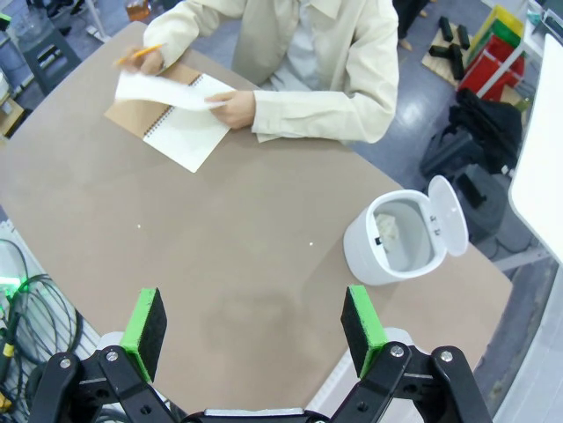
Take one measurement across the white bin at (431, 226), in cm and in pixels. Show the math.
Actual size ≈ 13.4 cm
Edges: (389, 193), (418, 276)
Size in pixels = √((418 - 389)² + (276 - 193)²) = 88 px
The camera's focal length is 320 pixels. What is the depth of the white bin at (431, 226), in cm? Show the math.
Distance = focal length × actual size / size in pixels = 320 × 13.4 / 88 = 48.7 cm
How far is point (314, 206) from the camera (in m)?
0.601
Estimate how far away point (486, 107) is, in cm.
119.2
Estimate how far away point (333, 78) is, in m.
0.662
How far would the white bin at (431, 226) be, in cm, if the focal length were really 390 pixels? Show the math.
Distance = focal length × actual size / size in pixels = 390 × 13.4 / 88 = 59.4 cm
